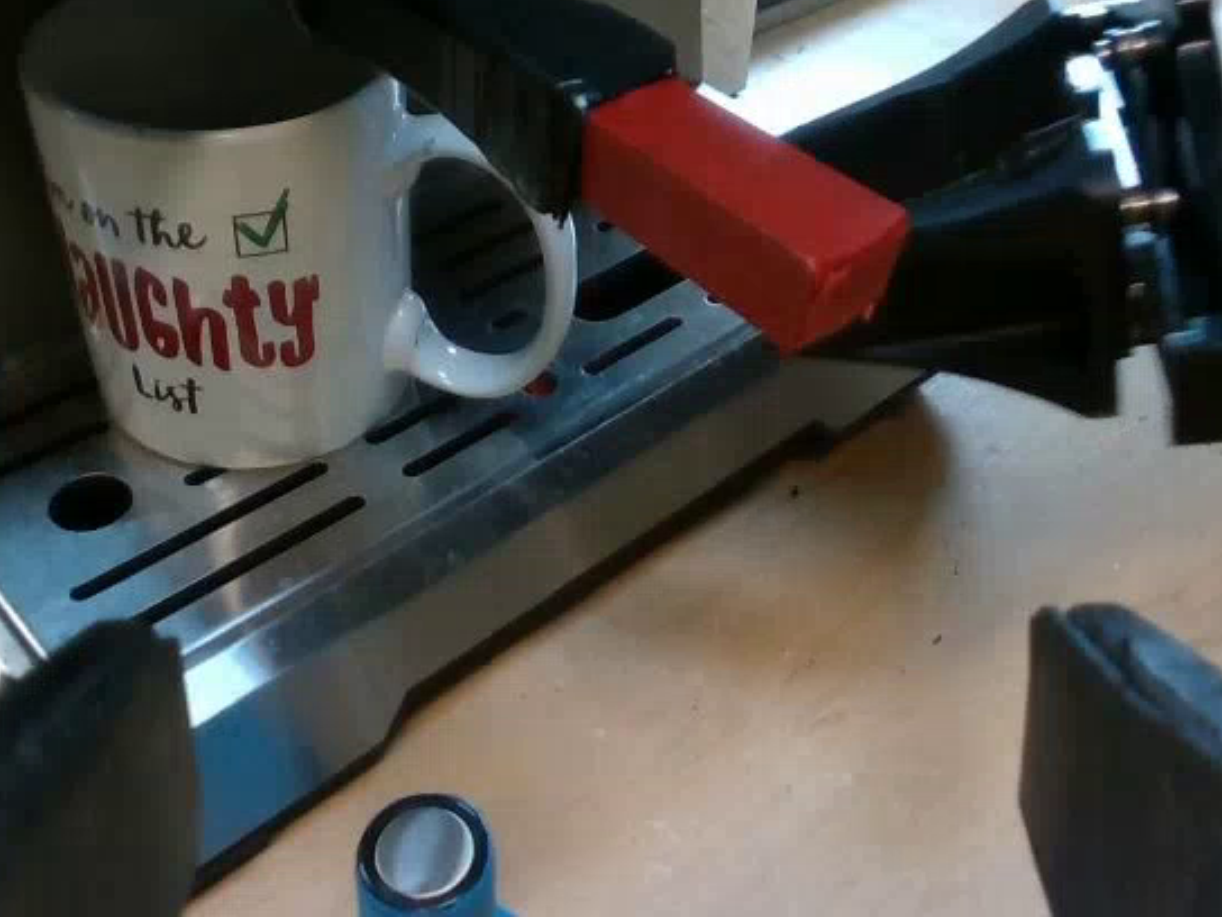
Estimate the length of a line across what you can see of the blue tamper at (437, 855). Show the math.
Physical size: about 2.5 cm
Opposite edges: (356, 855), (495, 855)
Size in pixels = 495 - 356 = 139 px
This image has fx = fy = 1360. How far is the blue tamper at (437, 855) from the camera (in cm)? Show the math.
Distance from the camera = focal length * physical size / size in pixels = 1360 * 2.5 / 139 = 24.5 cm
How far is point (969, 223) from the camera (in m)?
0.274
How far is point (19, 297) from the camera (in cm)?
35.0
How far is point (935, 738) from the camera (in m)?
0.354
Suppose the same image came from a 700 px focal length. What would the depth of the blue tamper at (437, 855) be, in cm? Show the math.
Distance from the camera = focal length * physical size / size in pixels = 700 * 2.5 / 139 = 12.6 cm
